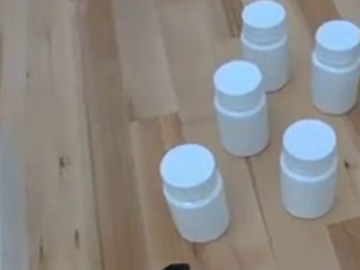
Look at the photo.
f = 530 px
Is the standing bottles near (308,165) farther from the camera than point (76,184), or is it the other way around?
Looks like point (76,184).
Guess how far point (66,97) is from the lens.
Roughly 51.4 cm from the viewpoint.
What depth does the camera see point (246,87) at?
It's 38.5 cm away.
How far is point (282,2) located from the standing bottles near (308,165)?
Roughly 26.8 cm.
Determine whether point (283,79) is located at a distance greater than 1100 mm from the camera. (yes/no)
No
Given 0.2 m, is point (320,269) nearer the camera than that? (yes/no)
No
